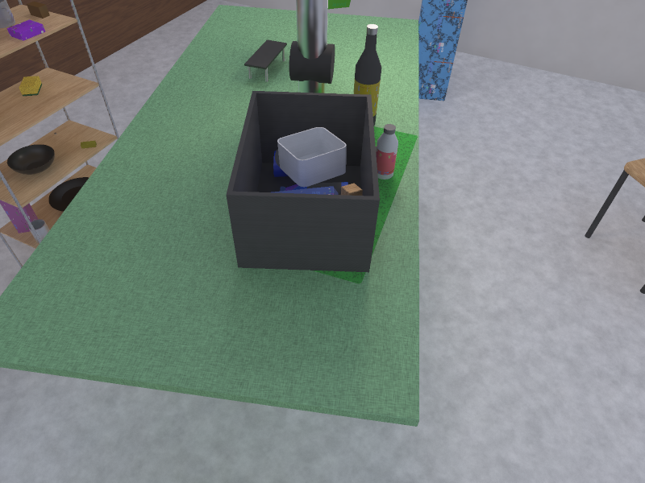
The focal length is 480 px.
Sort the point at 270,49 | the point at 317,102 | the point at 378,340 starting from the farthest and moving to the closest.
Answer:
1. the point at 270,49
2. the point at 317,102
3. the point at 378,340

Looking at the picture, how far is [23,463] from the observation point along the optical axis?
167.0 cm

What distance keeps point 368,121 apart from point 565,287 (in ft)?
5.253

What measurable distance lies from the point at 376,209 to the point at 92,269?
2.143 ft

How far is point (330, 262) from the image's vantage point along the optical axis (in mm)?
1075

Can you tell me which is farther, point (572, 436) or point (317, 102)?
point (572, 436)

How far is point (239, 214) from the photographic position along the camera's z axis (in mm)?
974

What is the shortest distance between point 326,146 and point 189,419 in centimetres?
119.4

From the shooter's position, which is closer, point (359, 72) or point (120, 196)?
point (120, 196)

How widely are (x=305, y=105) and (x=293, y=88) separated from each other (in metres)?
0.477

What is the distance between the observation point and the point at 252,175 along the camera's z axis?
3.921 ft

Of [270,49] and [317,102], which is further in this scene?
[270,49]

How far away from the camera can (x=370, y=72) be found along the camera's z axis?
53.48 inches

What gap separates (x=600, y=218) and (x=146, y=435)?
227.4 centimetres

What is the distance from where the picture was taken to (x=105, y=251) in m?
1.123

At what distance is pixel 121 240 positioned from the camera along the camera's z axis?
1149mm

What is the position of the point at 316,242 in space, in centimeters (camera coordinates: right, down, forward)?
(-1.3, 0.3, 102.8)

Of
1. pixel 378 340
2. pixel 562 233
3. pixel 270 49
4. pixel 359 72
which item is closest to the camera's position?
pixel 378 340

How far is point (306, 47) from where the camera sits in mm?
1299

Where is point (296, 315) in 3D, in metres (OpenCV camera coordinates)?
(-0.055, 0.155, 1.011)

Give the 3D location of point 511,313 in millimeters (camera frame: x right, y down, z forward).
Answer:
(847, 323, 2151)

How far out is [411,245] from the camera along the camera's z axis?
1156 mm

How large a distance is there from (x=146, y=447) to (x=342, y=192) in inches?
49.78
